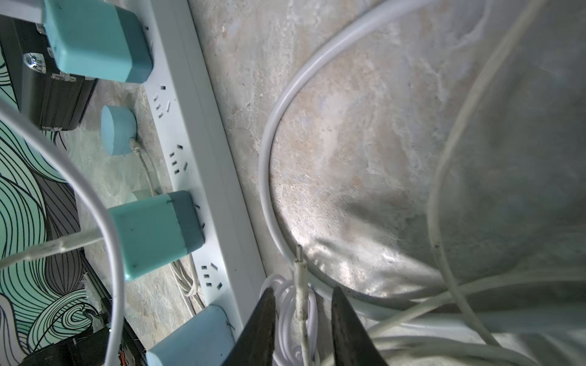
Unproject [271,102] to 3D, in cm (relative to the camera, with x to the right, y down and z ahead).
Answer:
(-1.8, -4.9, 13.8)

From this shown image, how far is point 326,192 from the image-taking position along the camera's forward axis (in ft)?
0.411

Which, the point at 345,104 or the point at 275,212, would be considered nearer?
the point at 345,104

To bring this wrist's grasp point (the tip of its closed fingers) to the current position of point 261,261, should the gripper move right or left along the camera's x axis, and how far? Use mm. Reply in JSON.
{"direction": "left", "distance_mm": 30}

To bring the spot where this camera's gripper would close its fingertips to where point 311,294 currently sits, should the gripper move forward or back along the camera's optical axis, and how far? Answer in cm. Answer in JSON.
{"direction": "forward", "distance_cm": 3.9}

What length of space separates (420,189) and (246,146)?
0.116 meters

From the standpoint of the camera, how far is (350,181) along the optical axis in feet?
0.380

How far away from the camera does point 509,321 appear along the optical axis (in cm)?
8.3

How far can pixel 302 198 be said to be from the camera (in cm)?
13.5

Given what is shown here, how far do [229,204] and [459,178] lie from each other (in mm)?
136

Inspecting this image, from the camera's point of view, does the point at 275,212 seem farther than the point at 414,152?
Yes

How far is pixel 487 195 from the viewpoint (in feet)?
0.276

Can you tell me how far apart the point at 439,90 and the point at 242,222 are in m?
0.139

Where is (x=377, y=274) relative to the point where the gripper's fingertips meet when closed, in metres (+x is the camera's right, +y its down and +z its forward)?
(0.044, -0.002, 0.020)

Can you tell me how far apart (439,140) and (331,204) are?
6.2cm

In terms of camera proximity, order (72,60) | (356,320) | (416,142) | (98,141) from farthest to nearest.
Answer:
(98,141), (72,60), (416,142), (356,320)

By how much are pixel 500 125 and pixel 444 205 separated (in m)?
0.035

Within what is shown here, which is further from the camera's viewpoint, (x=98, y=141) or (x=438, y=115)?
(x=98, y=141)

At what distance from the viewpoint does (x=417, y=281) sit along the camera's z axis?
0.104 meters

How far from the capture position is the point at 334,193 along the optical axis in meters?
0.122

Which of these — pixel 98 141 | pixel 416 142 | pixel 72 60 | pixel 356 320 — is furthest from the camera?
pixel 98 141

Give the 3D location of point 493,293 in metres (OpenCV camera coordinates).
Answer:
(0.083, 0.045, 0.087)

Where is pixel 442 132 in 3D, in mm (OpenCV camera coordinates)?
(63, -20, 90)

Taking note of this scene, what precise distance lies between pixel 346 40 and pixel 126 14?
0.152 meters

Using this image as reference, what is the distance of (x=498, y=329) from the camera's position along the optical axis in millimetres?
84

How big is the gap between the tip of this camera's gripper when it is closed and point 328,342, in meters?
0.072

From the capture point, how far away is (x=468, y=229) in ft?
0.293
